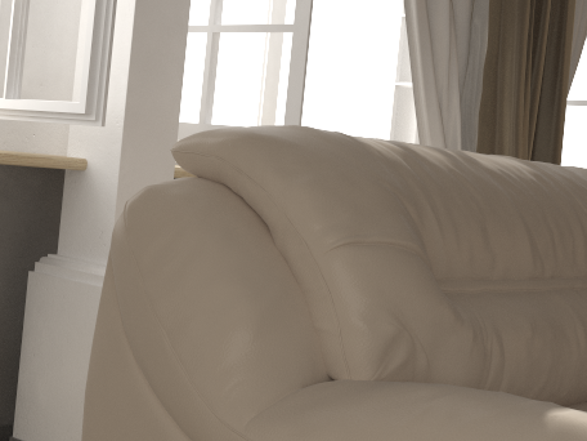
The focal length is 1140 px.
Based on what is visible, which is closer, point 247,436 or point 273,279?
point 247,436

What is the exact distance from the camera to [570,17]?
3.67m

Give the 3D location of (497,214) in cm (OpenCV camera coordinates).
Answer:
(36, -1, 205)

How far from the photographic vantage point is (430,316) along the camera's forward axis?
168cm

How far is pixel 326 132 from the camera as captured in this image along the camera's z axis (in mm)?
1912

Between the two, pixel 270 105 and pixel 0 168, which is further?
pixel 270 105

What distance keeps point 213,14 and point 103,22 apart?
2.61 ft

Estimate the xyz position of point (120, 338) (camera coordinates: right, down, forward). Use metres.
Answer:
(-0.27, 0.18, 1.75)

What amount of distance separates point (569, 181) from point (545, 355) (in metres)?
0.63

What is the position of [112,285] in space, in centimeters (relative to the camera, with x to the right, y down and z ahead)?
(-29, 10, 179)

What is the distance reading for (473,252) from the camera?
1.94m

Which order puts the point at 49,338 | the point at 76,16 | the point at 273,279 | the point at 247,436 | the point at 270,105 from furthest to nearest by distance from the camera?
the point at 270,105, the point at 76,16, the point at 49,338, the point at 273,279, the point at 247,436

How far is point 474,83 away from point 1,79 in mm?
1433

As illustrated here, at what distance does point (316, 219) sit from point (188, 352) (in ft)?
0.87

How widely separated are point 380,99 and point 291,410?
3.14 meters

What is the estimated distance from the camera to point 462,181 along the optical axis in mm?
2039

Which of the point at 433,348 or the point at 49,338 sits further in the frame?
the point at 49,338

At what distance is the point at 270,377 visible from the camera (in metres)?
1.59

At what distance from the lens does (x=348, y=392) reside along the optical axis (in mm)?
1550

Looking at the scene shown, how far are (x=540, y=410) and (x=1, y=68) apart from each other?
6.37 feet

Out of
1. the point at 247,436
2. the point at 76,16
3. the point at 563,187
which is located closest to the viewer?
the point at 247,436

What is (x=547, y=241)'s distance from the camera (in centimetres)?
216

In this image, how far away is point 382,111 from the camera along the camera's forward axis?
4.59 m
